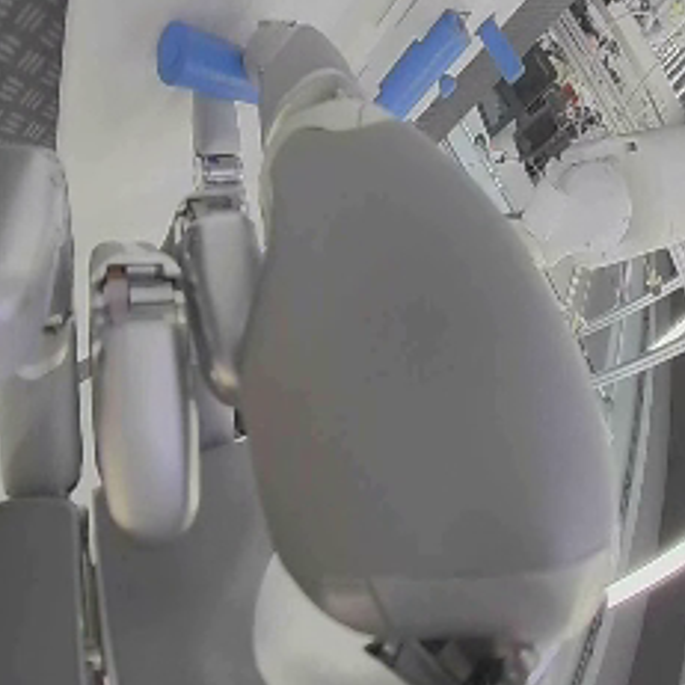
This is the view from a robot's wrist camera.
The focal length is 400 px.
Query: What's the length of the vector from the spot at pixel x=369, y=45 to the spot at pixel x=404, y=78, in inches? Roughly is fine.
Result: 1 inch
Query: Let me check the distance from the spot at pixel x=19, y=108 to the spot at pixel x=176, y=60.
A: 2 inches B: 1 inch C: 7 inches D: 4 inches
Result: A
Query: Is the spot at pixel x=99, y=152 nearer to the camera than the spot at pixel x=416, y=25, or the other way round?
A: the spot at pixel x=99, y=152 B: the spot at pixel x=416, y=25
Result: A
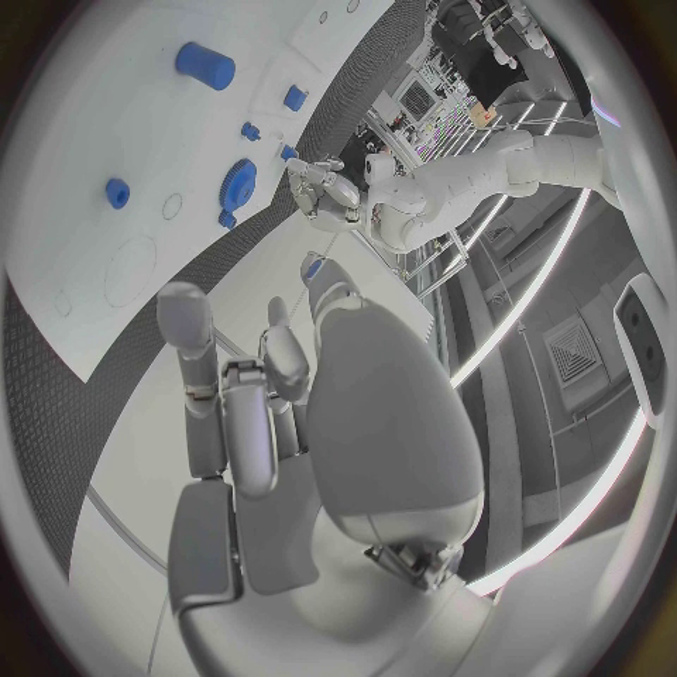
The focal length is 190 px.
Query: What's the length of the vector from the spot at pixel x=385, y=274 to the spot at pixel x=363, y=260?
A: 11 inches B: 21 inches C: 6 inches
Result: C
Query: Let me check the distance from the spot at pixel x=177, y=206 to the spot at pixel x=192, y=251.
A: 3 inches B: 7 inches
Result: A
Query: Is the spot at pixel x=364, y=272 nearer to the camera than the spot at pixel x=310, y=127, or the other way round?
A: the spot at pixel x=364, y=272 B: the spot at pixel x=310, y=127
Result: B
